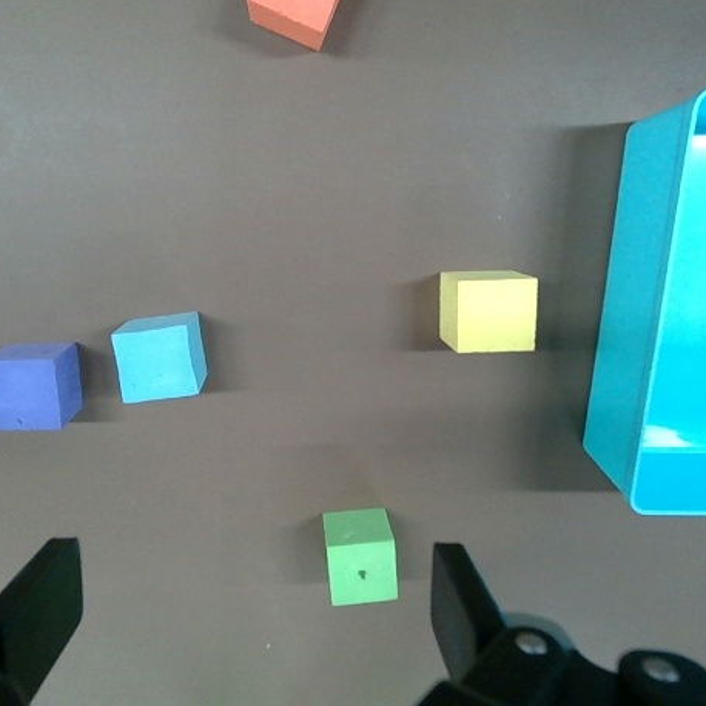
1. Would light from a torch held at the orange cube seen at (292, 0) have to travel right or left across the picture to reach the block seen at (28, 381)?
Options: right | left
left
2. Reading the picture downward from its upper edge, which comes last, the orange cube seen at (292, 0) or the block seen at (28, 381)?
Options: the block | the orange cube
the block
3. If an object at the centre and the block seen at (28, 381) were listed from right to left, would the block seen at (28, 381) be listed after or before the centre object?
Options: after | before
after
